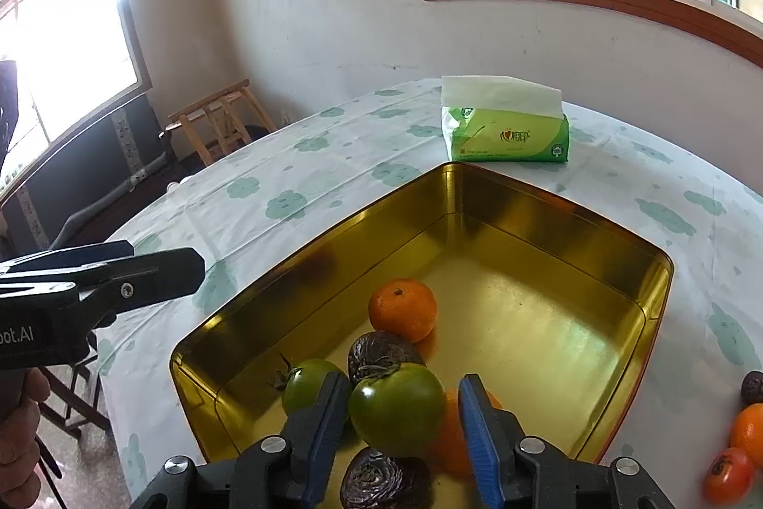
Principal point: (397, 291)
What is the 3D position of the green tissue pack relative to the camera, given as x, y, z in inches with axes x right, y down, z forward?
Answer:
3.7, -7.1, 11.6
